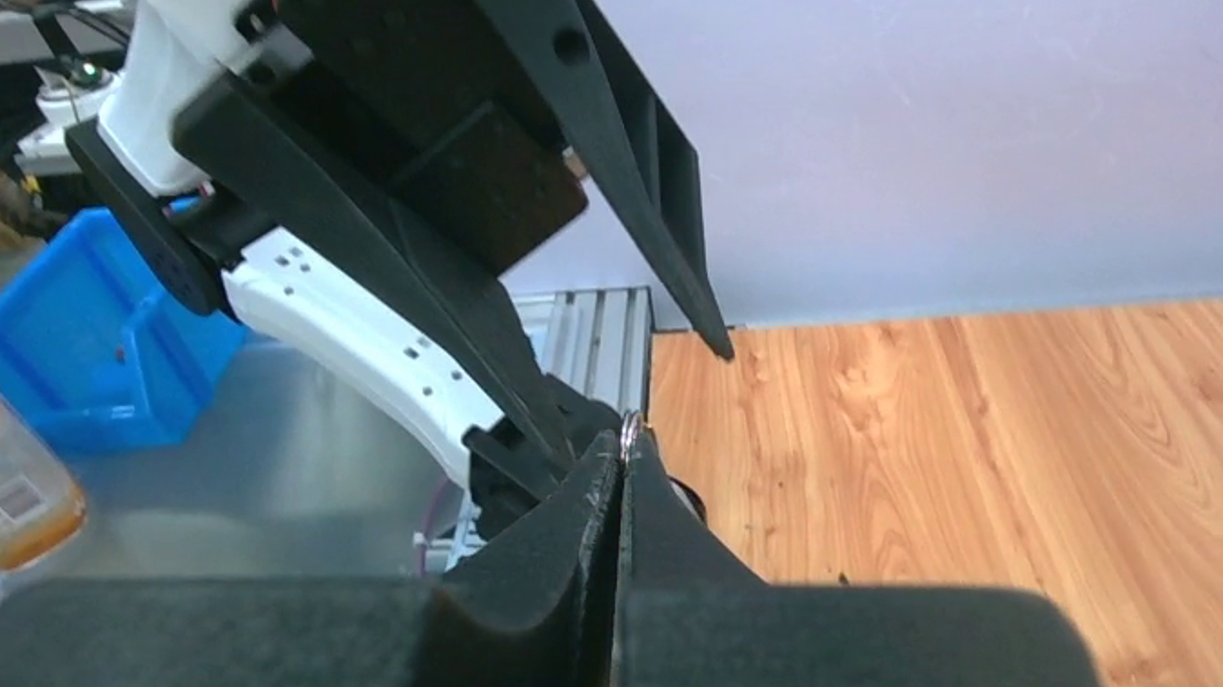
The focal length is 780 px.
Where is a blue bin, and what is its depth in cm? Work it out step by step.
Pixel: (104, 359)
Opposite edges: (25, 269), (190, 427)
Size in the image = sqrt((190 - 25)**2 + (427 - 269)**2) = 228 px
Physical size ~ 20.1 cm
Distance = focal length * physical size / size in the image = 780 * 20.1 / 228 = 68.8 cm
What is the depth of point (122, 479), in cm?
62.8
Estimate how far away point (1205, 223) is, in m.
0.676
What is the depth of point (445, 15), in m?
0.187
